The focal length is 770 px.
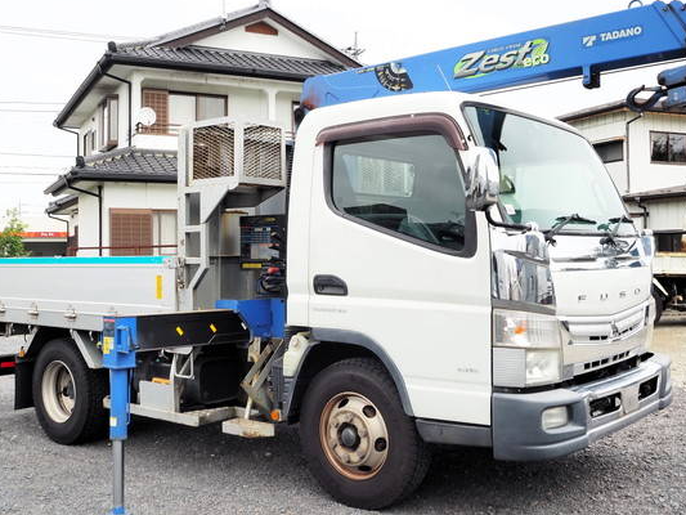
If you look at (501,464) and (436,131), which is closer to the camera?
(436,131)

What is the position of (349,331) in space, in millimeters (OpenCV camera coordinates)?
(41, 466, 4882)

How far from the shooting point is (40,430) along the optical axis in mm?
7571

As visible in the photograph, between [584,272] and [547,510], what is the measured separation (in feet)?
5.11

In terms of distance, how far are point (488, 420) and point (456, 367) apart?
0.34 m

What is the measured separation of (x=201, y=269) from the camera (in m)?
5.85

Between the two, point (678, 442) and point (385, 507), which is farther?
point (678, 442)

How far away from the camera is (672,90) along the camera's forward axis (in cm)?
561

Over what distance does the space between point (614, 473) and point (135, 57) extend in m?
15.0

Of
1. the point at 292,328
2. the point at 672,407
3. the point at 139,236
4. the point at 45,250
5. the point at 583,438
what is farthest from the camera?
the point at 45,250

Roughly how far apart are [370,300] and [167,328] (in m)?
1.62

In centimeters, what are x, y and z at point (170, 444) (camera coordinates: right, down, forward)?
(-153, 166, 690)

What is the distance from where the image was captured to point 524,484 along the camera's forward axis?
541 centimetres

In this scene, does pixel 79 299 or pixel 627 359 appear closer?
pixel 627 359

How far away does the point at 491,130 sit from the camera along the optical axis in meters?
4.73

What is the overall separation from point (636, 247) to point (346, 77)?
2.72 meters

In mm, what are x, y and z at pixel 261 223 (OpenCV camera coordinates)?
(-612, -258, 5822)

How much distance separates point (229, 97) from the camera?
1966cm

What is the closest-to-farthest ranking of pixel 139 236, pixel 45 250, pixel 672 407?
1. pixel 672 407
2. pixel 139 236
3. pixel 45 250

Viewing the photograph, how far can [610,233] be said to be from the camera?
506 centimetres

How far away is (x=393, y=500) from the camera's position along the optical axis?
15.5 ft

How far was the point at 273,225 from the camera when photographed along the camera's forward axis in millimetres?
5736

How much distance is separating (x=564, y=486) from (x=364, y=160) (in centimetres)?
264
